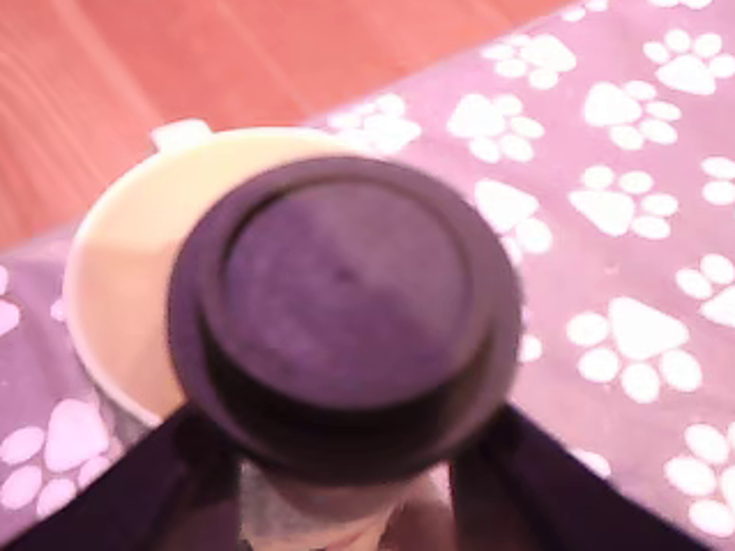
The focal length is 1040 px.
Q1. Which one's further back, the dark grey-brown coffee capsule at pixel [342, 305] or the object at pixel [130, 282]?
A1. the object at pixel [130, 282]

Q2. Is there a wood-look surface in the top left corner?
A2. Yes, there is

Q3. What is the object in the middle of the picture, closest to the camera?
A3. It is a dark, round, capsule-like object with a raised rim.

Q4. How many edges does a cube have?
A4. Twelve edges

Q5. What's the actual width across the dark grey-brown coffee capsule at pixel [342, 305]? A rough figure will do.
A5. 34mm

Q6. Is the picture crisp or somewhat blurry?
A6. Somewhat blurry

